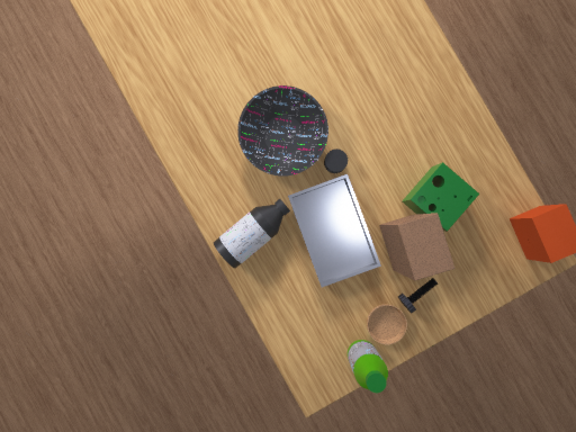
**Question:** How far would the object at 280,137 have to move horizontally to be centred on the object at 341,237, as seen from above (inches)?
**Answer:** 7.9

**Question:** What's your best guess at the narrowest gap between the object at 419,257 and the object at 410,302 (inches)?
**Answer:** 1.2

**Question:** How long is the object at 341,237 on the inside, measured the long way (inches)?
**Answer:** 6.5

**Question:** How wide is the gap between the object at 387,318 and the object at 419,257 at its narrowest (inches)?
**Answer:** 2.4

